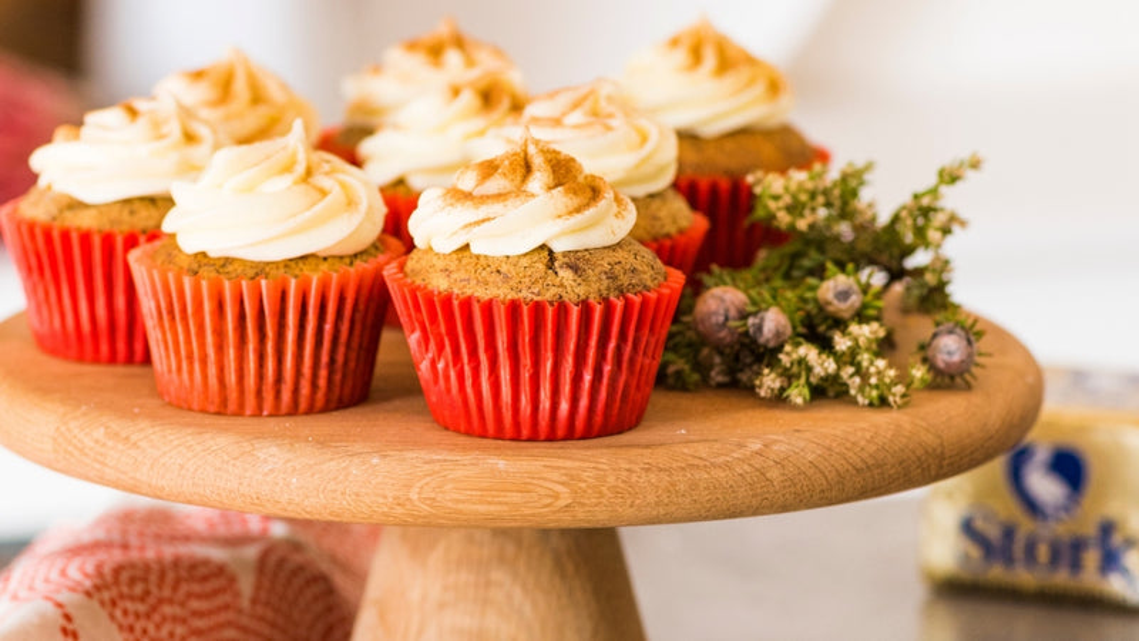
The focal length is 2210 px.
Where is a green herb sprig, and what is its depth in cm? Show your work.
Location: (827, 295)
Opposite edges: (662, 363), (964, 224)
Size in pixels = √((964 - 662)² + (363 - 224)²) = 332 px
Actual size ≈ 8.7 cm
Distance from the camera = focal length · actual size / size in pixels = 2210 · 8.7 / 332 = 57.9 cm
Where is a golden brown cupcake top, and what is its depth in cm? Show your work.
Location: (541, 272)
Opposite edges: (405, 272), (664, 272)
Size in pixels = 664 - 405 = 259 px
Actual size ≈ 6.2 cm
Distance from the camera = focal length · actual size / size in pixels = 2210 · 6.2 / 259 = 52.9 cm
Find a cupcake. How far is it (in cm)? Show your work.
Location: (533, 299)
Opposite edges: (481, 163), (584, 436)
Size in pixels = √((584 - 481)² + (436 - 163)²) = 292 px
Actual size ≈ 7.0 cm
Distance from the camera = focal length · actual size / size in pixels = 2210 · 7.0 / 292 = 53.0 cm
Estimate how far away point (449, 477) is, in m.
0.492
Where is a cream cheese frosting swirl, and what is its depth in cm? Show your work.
Location: (276, 202)
Opposite edges: (168, 214), (382, 200)
Size in pixels = √((382 - 168)² + (214 - 200)²) = 214 px
Actual size ≈ 5.3 cm
Distance from the camera = focal length · actual size / size in pixels = 2210 · 5.3 / 214 = 54.7 cm
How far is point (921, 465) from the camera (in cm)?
52.3
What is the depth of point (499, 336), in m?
0.526
